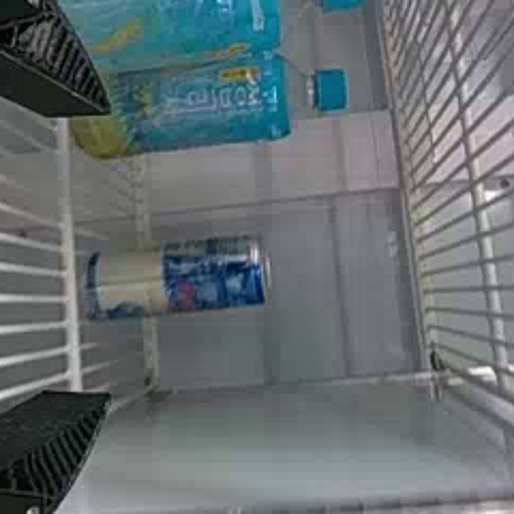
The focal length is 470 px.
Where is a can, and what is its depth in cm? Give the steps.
Pixel: (193, 275)
Opposite edges: (84, 287), (266, 269)
Size in pixels = √((266 − 84)² + (287 − 269)²) = 183 px
Actual size ≈ 12.7 cm
Depth = focal length × actual size ÷ size in pixels = 470 × 12.7 ÷ 183 = 32.6 cm
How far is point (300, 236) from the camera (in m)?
0.495
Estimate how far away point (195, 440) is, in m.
0.291
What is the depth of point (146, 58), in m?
0.230
